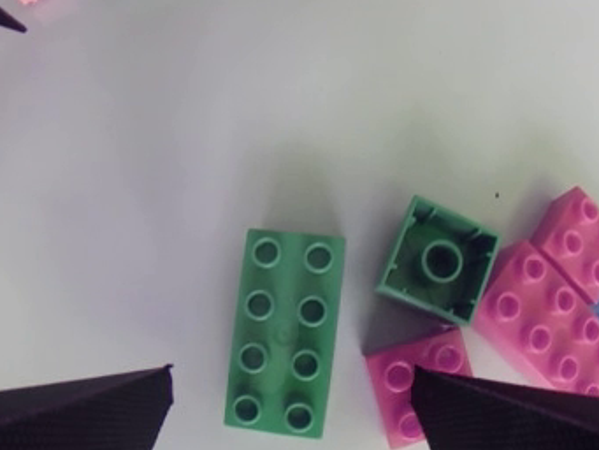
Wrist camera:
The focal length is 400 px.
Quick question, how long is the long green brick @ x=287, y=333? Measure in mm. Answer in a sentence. My estimate is 63 millimetres.
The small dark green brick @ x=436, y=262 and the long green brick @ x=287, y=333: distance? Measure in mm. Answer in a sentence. That's roughly 52 millimetres.
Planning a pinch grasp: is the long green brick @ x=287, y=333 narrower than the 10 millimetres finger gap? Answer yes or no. No
